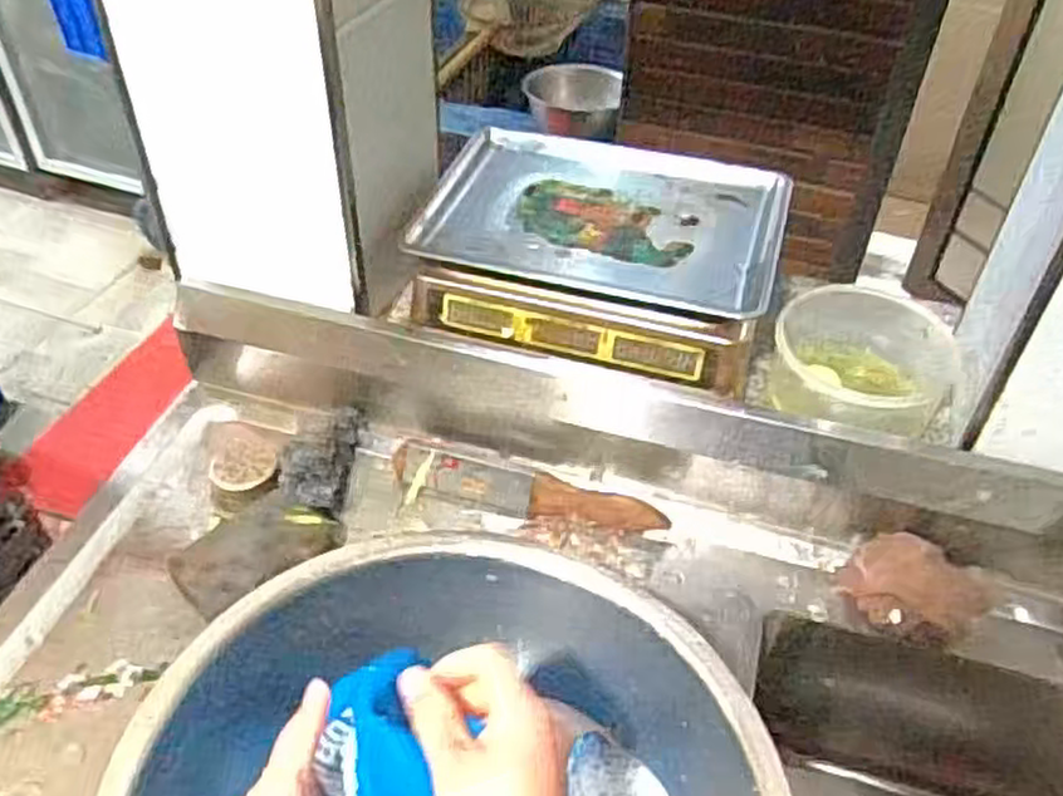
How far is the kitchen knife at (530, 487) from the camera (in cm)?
85.1
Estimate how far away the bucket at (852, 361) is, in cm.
85.3
